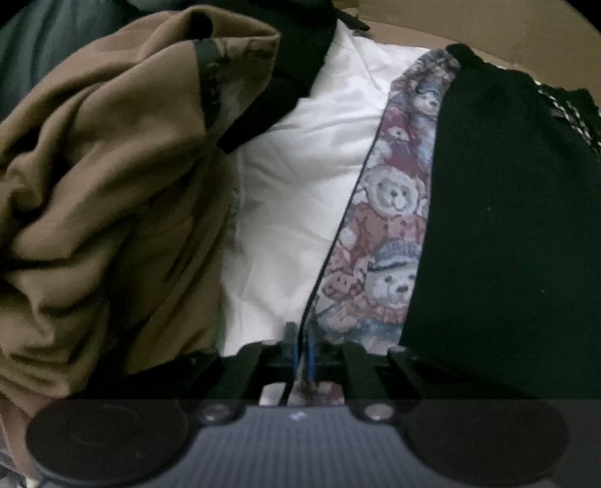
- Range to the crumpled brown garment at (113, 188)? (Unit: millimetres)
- The camera is 86 mm from the crumpled brown garment at (113, 188).
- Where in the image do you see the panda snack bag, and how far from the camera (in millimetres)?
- There isn't a panda snack bag in this view.
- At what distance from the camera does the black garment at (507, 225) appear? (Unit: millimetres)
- Roughly 150 mm from the viewpoint.
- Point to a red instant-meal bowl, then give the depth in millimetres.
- This image doesn't seem to have a red instant-meal bowl in it.
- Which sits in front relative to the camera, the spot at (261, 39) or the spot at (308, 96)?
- Looks like the spot at (261, 39).
